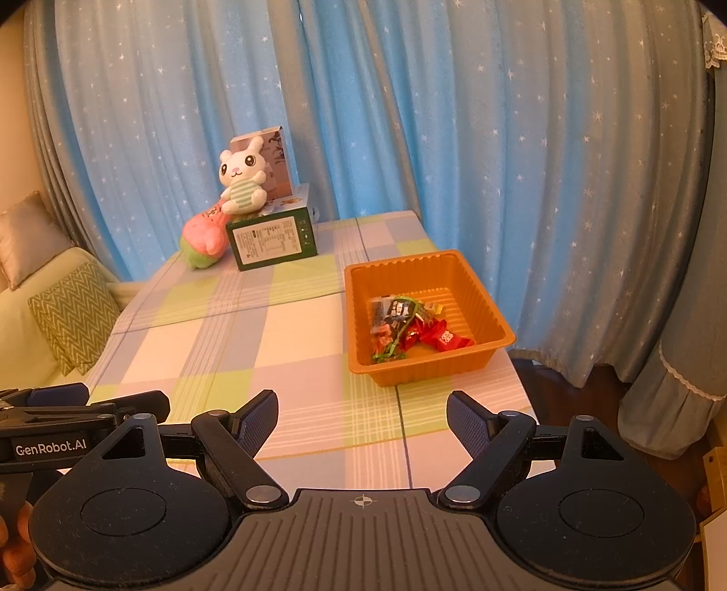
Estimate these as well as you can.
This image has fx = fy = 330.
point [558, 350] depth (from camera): 1241 mm
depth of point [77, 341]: 1048 mm
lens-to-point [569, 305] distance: 1109 mm
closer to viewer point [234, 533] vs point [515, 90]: point [234, 533]
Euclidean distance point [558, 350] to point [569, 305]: 230 mm
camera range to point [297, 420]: 429 mm
